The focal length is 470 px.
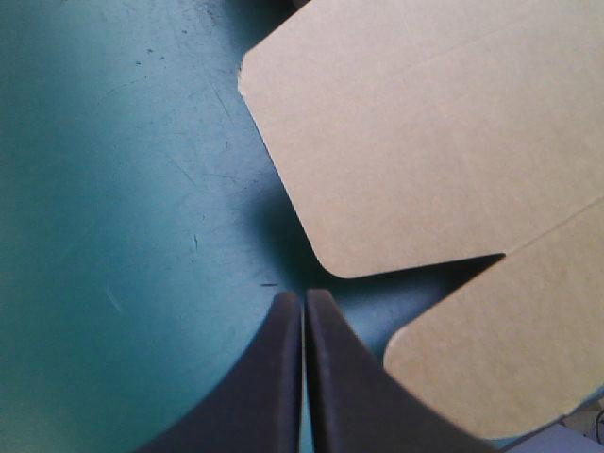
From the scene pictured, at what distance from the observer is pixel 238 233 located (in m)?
0.291

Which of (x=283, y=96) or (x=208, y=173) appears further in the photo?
(x=208, y=173)

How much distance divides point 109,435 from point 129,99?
206 mm

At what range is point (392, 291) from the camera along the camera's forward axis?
0.288 meters

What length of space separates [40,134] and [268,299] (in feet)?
0.594

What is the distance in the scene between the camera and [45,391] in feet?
0.803

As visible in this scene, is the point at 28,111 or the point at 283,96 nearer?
the point at 283,96

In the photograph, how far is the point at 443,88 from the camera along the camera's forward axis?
0.688 feet

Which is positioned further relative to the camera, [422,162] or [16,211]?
[16,211]

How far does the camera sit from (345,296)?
28.4 centimetres

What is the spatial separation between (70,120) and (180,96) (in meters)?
0.073

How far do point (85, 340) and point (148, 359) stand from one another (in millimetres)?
36

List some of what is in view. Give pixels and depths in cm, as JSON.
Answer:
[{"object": "lid", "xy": [425, 142], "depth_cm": 21.2}]

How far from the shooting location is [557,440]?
0.880 ft

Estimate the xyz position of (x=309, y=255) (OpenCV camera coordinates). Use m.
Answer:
(0.007, 0.033, 0.291)

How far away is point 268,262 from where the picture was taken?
286 mm

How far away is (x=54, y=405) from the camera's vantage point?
0.243 m

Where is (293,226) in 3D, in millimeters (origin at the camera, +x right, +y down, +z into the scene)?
(-3, 15, 298)
